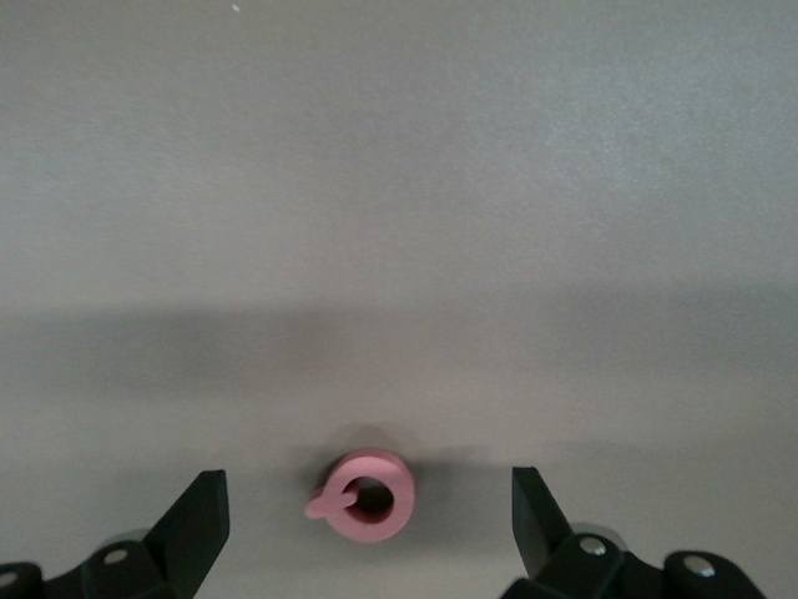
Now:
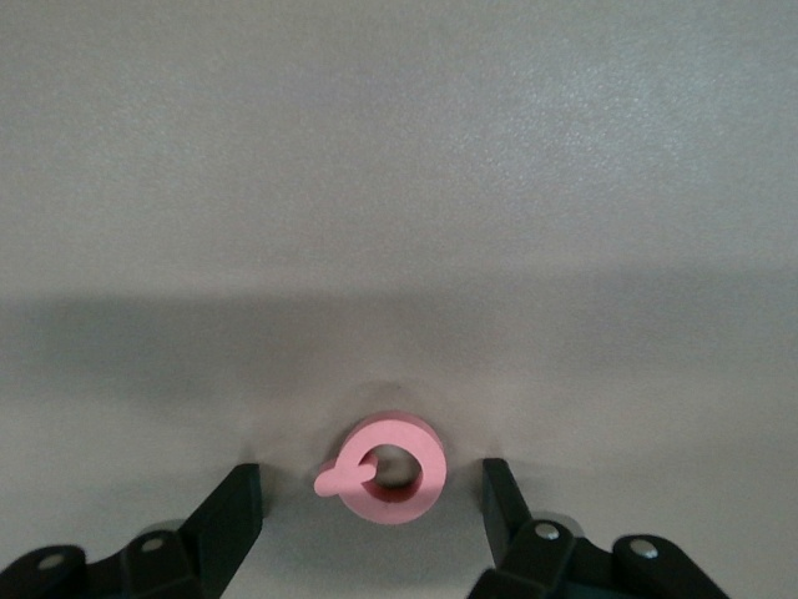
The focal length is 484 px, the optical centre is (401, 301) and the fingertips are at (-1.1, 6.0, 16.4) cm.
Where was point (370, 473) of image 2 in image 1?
[353, 498]
